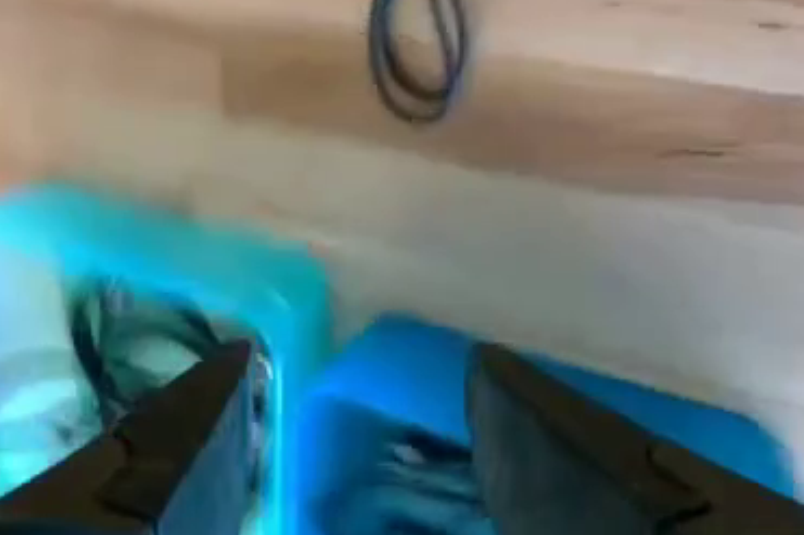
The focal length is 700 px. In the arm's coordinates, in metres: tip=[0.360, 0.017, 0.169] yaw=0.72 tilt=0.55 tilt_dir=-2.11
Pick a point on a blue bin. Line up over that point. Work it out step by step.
Blue bin: at (391, 386)
Spot straight below the gripper: (592, 104)
Offset right in the image ≈ -0.042 m
Offset up in the image ≈ -0.096 m
Image right, in the arm's axes = (cos(yaw), sin(yaw)) = (cos(0.72), sin(0.72)) = (0.752, 0.659)
Image up, in the arm's axes = (-sin(yaw), cos(yaw)) = (-0.659, 0.752)
Move = offset right × image right + offset up × image up = -0.042 × (0.752, 0.659) + (-0.096) × (-0.659, 0.752) = (0.032, -0.100) m
New position = tip + move = (0.360, 0.017) + (0.032, -0.100) = (0.392, -0.083) m
Length of the move = √(0.032² + (-0.100)²) = 0.105 m
Lined up before the move (within 0.02 m)? 0.105 ≥ 0.02, so no
